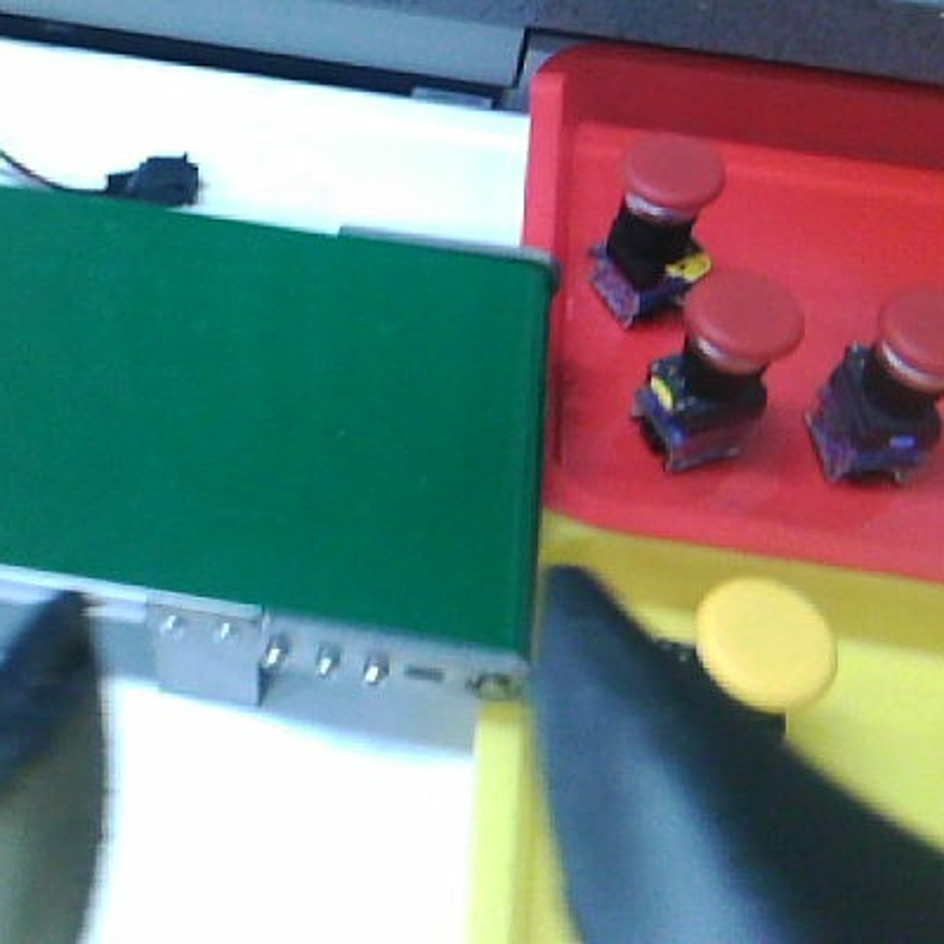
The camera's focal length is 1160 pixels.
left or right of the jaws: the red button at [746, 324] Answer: Right
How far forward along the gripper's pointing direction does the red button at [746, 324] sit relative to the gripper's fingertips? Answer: 0.266 m
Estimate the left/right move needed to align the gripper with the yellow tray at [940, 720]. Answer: Right 0.203 m
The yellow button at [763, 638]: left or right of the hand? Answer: Right
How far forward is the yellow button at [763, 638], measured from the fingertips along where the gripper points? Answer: 0.175 m
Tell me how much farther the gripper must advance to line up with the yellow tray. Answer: 0.221 m
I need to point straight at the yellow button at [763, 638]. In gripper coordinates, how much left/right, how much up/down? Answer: Right 0.120 m, down 0.115 m
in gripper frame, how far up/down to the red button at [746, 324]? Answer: Down 0.056 m
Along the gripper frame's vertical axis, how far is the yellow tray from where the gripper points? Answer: Down 0.178 m
